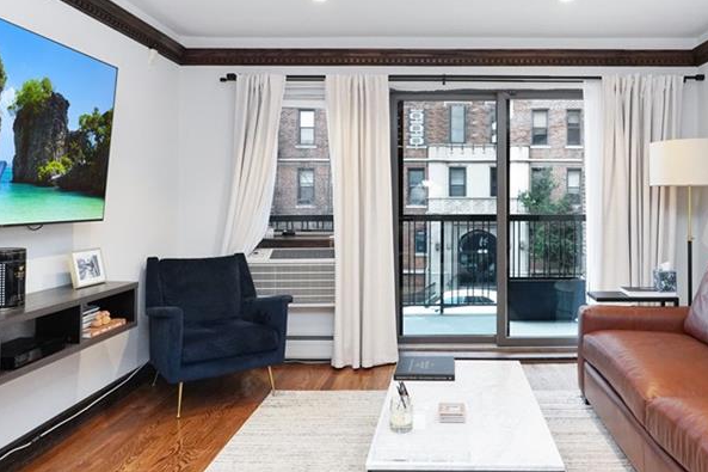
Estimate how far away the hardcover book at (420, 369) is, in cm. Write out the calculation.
Endpoints: (395, 367), (455, 367)
Real span ≈ 29.6 cm
Span in pixels = 455 - 395 = 60 px
Focal length ≈ 540 px
Distance = focal length × real span / span in pixels = 540 × 29.6 / 60 = 266.4 cm
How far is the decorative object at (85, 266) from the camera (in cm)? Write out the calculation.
Endpoints: (83, 250), (90, 286)
Real span ≈ 19.0 cm
Span in pixels = √((90 - 83)² + (286 - 250)²) = 37 px
Distance = focal length × real span / span in pixels = 540 × 19.0 / 37 = 277.3 cm
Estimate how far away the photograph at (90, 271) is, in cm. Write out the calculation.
Endpoints: (83, 250), (90, 286)
Real span ≈ 19.1 cm
Span in pixels = √((90 - 83)² + (286 - 250)²) = 37 px
Distance = focal length × real span / span in pixels = 540 × 19.1 / 37 = 278.8 cm
